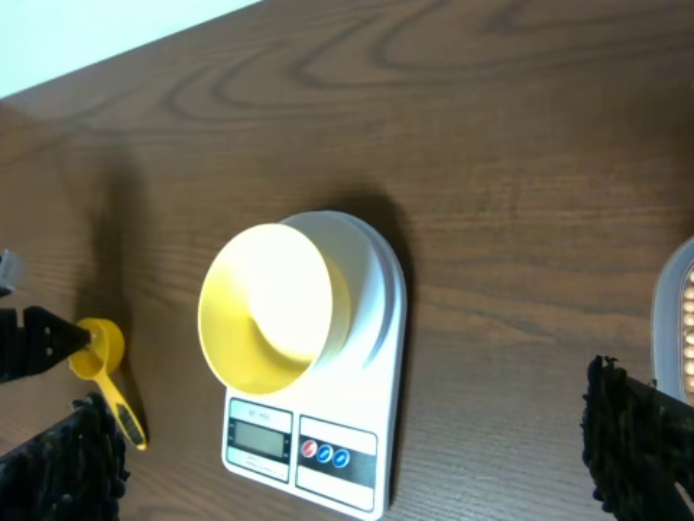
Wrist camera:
How far does the camera sit from point [648, 80]?
a. 15.8 cm b. 30.9 cm

b

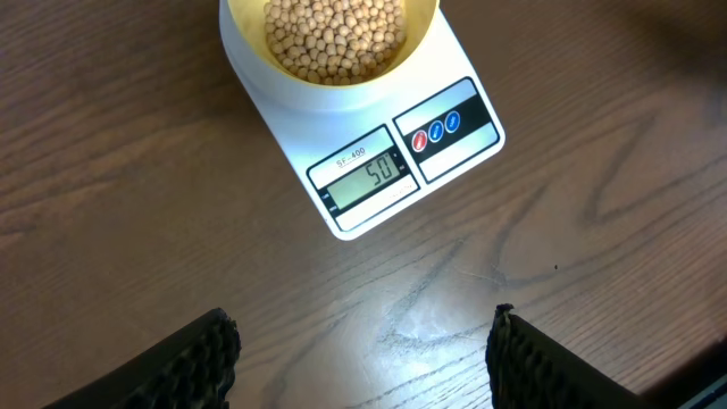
How far does the camera sit from the scale at [457, 68]?
a. 27.1 cm b. 39.1 cm

a

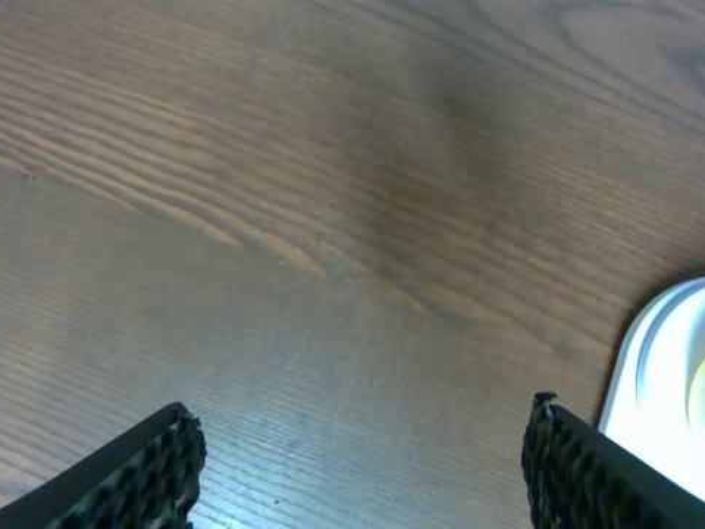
How far does the camera sit from the scale at [655, 366]?
a. 15.4 cm b. 28.1 cm

b

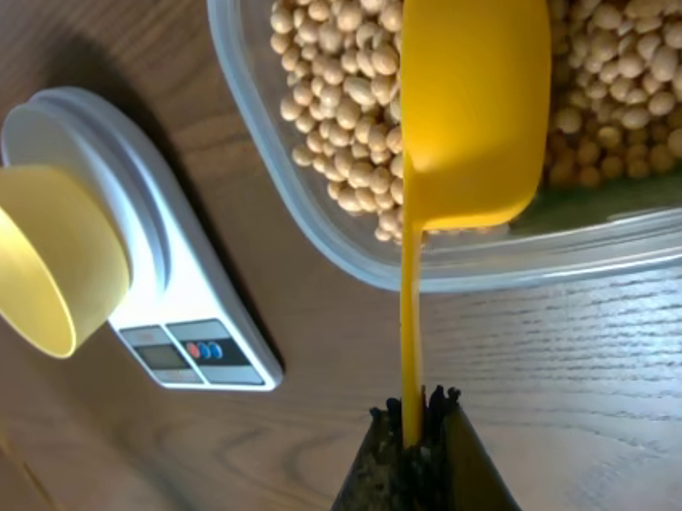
How far does the camera sit from the tub at [600, 263]?
a. 6.6 cm b. 20.6 cm c. 3.8 cm d. 11.7 cm

d

